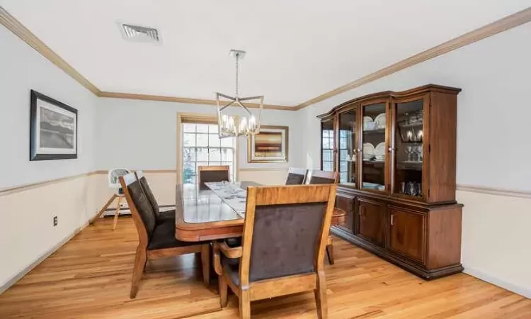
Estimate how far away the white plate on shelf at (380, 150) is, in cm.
306.2
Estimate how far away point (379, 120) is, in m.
3.062
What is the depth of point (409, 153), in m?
2.775
